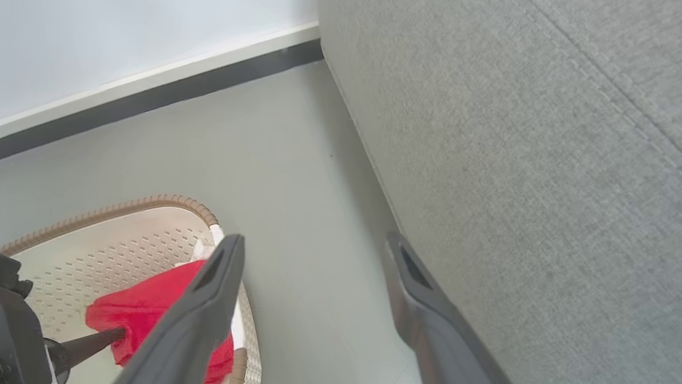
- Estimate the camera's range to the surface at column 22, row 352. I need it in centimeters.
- About 20.1 cm.
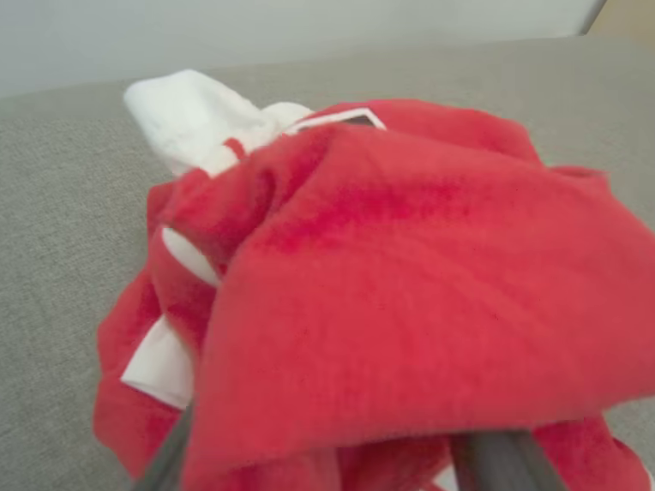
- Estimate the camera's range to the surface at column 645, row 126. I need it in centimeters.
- About 37.7 cm.
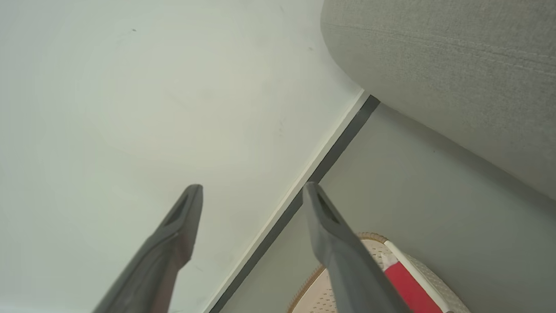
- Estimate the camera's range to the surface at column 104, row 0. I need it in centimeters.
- About 42.6 cm.
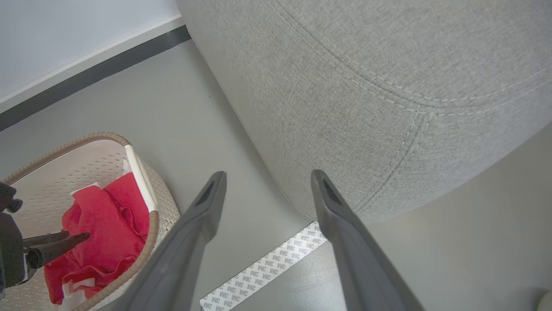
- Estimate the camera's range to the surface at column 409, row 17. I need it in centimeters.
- About 11.0 cm.
